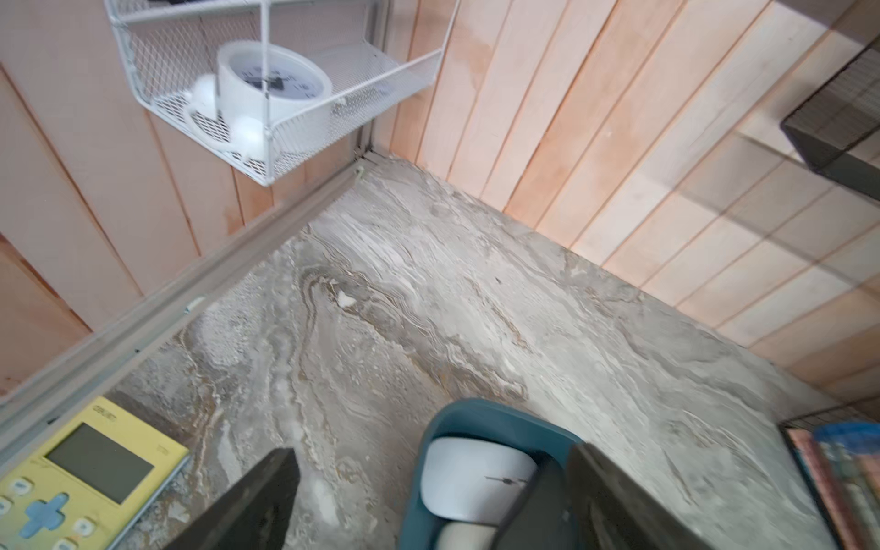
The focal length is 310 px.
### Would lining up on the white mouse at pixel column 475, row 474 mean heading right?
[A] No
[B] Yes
[B] Yes

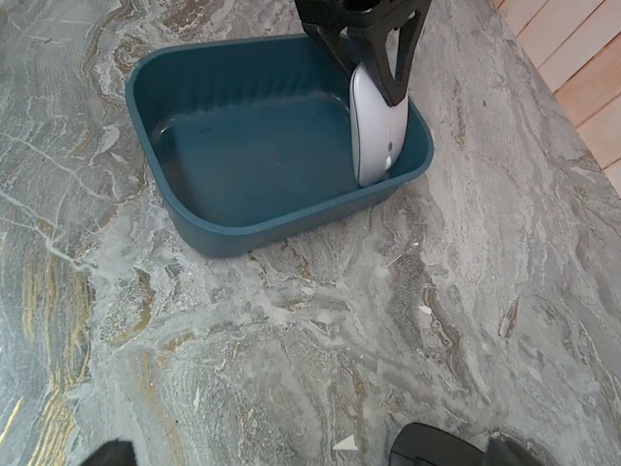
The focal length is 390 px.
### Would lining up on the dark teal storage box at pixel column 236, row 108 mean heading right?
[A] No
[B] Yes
[A] No

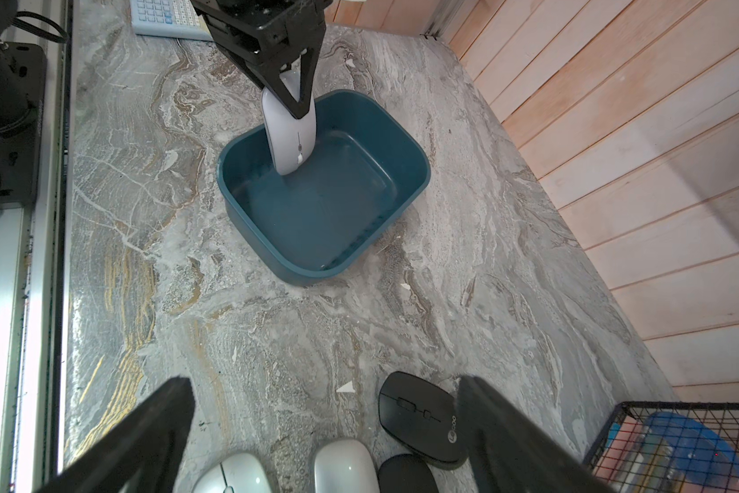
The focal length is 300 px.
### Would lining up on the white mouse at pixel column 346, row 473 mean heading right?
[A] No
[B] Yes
[B] Yes

